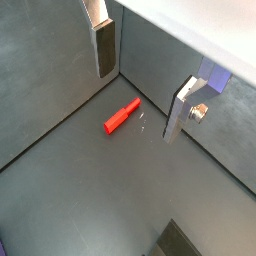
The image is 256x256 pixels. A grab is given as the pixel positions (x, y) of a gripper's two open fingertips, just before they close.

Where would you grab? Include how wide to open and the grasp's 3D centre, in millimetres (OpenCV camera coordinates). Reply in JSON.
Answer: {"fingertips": [[114, 109], [132, 126]], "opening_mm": 56, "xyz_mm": [-4, -19, 367]}

